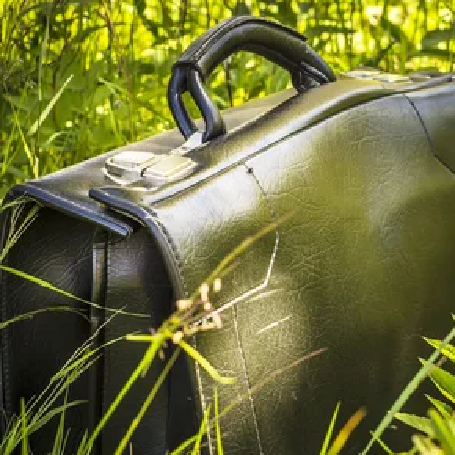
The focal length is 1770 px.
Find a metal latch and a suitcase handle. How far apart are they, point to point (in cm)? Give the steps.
Metal latch: pixel (149, 165), depth ~ 128.1 cm
Suitcase handle: pixel (228, 46), depth ~ 137.1 cm
Difference across the image ~ 11.0 cm
Depth difference = 137.1 - 128.1 = 9.0 cm
Straight-line distance = sqrt(difference across the image**2 + depth difference**2) = sqrt(11.0**2 + 9.0**2) = 14.2 cm
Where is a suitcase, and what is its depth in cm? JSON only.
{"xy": [251, 265], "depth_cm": 127.8}
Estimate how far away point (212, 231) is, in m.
1.253
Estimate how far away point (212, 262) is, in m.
1.244
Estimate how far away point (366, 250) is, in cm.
138.1
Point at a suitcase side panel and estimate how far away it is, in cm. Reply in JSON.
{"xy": [339, 267], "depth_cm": 134.9}
